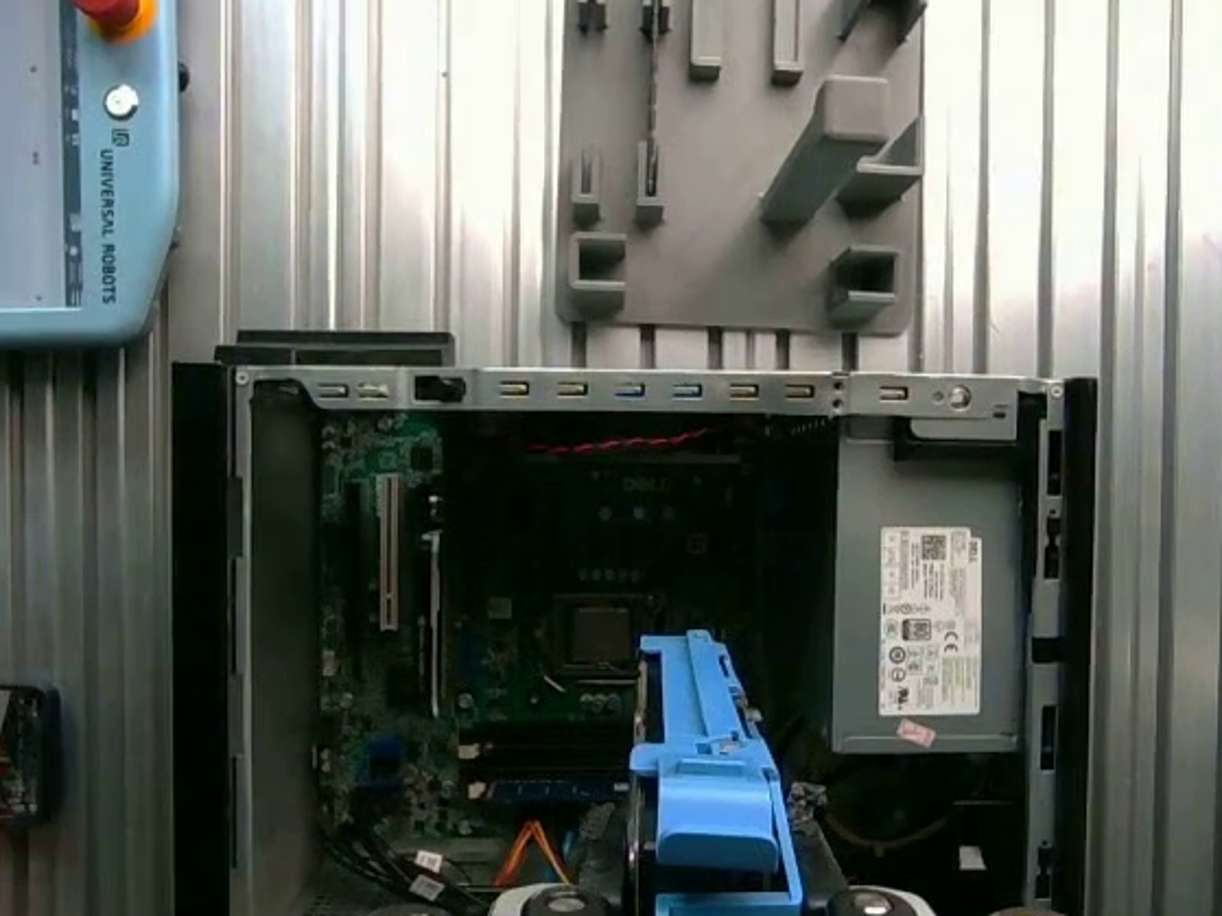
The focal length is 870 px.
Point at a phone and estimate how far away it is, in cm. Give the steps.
Pixel: (5, 724)
Edges: (5, 685), (5, 825)
Size in pixels = 825 − 685 = 140 px
Real size ≈ 7.8 cm
Distance = focal length × real size ÷ size in pixels = 870 × 7.8 ÷ 140 = 48.5 cm
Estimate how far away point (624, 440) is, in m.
0.343
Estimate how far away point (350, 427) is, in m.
0.478
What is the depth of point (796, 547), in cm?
42.5
